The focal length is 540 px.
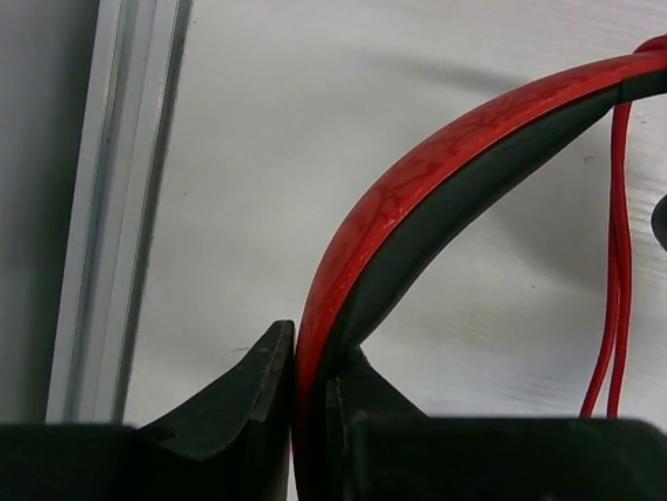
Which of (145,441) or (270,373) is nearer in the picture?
(145,441)

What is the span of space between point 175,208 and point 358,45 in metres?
0.110

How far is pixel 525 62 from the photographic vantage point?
0.751ft

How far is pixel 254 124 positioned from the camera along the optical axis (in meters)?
0.239

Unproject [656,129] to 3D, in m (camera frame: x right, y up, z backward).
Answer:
(0.140, 0.053, -0.230)

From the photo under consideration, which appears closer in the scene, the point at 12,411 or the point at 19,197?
the point at 19,197

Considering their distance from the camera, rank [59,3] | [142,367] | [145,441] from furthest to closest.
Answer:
[142,367] > [59,3] > [145,441]

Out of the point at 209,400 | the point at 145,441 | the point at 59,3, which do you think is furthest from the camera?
the point at 59,3

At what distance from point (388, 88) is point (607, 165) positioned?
0.103 metres

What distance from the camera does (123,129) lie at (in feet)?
0.824

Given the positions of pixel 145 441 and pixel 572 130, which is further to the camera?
pixel 572 130

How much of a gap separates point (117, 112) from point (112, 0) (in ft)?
0.160

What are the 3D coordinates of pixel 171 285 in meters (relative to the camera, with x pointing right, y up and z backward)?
(-0.079, -0.017, -0.253)

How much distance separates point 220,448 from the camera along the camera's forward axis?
6.0cm

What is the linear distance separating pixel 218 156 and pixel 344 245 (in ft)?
0.490

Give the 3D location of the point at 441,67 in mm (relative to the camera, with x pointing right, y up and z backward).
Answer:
(46, 79, -231)

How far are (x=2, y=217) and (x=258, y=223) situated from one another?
0.372 feet

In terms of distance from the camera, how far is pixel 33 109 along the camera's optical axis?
0.234 meters

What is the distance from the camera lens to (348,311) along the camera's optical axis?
0.341 ft

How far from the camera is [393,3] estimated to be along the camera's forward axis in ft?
0.748

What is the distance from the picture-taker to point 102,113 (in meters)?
0.250

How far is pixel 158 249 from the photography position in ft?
0.823

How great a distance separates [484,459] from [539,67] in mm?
231
